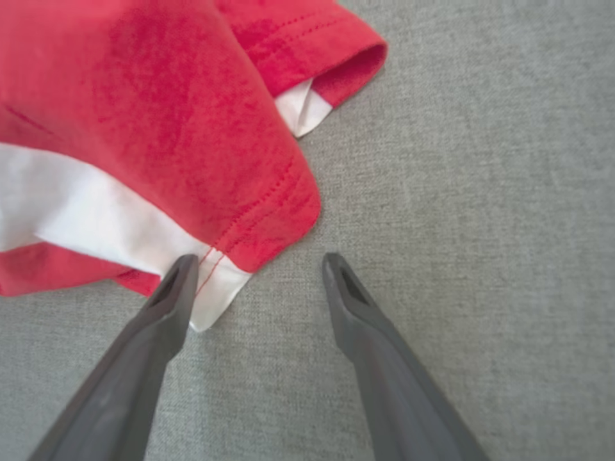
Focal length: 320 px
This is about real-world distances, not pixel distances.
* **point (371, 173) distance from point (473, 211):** 3.0 cm
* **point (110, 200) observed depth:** 7.9 cm
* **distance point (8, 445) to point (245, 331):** 12.7 cm
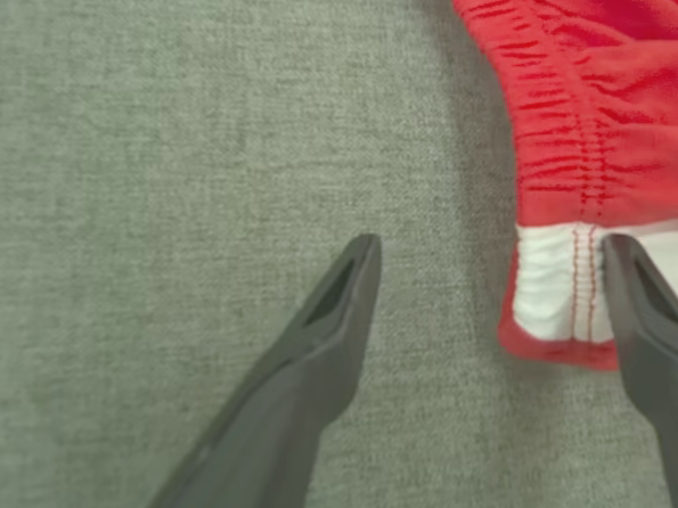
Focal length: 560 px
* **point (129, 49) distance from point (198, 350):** 6.2 cm
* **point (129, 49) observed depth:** 12.2 cm
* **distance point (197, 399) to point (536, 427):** 6.1 cm
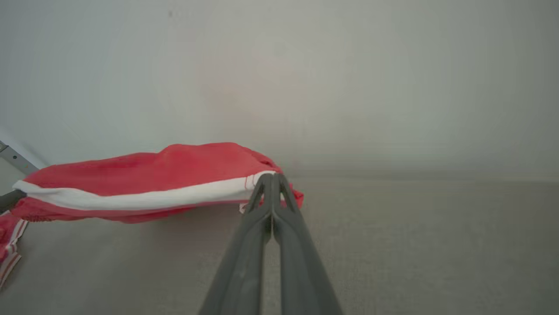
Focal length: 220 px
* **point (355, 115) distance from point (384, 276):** 24.4 cm
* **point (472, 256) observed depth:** 21.1 cm
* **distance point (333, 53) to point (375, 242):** 25.5 cm
